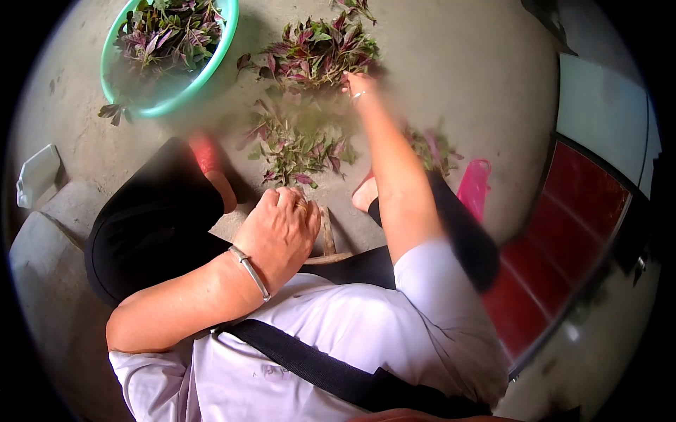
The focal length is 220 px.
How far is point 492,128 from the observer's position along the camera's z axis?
0.679m

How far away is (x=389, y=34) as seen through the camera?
1.433 feet

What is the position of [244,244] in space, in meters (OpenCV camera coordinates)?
(-0.081, 0.031, 0.177)

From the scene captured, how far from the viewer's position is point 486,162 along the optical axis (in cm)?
74.6

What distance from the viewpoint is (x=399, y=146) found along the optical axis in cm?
30.7

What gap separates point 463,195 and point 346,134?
0.543 meters

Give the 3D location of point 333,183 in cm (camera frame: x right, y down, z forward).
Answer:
(-0.7, -7.3, 63.7)

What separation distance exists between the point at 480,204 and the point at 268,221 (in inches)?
31.24

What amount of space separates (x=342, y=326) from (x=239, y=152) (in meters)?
0.487

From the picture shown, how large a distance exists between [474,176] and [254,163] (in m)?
0.764

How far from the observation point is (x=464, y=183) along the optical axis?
75.3 cm

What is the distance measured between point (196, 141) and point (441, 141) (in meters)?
0.732

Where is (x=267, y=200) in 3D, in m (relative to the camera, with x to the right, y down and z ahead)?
(-0.069, -0.008, 0.211)

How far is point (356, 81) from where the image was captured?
0.382m

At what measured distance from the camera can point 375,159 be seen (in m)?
0.328

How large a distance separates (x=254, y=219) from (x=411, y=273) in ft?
0.568

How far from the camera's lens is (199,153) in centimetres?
44.5

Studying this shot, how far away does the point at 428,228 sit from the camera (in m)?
0.247
